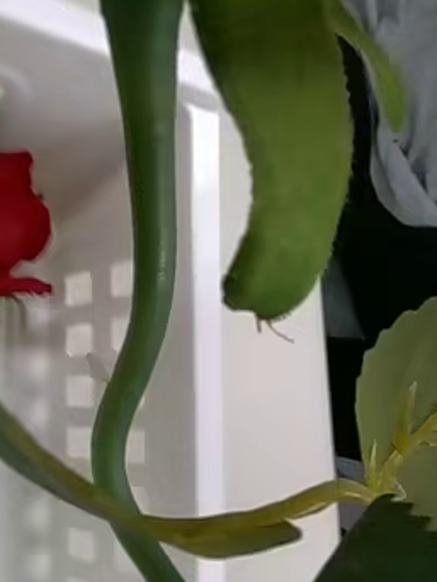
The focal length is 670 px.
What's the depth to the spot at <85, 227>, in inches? 12.8 in
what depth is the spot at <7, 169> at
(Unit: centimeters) 27.0 cm
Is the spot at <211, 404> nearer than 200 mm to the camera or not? no
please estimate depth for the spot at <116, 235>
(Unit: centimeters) 30.7 cm
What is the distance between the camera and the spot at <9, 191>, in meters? 0.266 m
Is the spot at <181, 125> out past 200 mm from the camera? yes
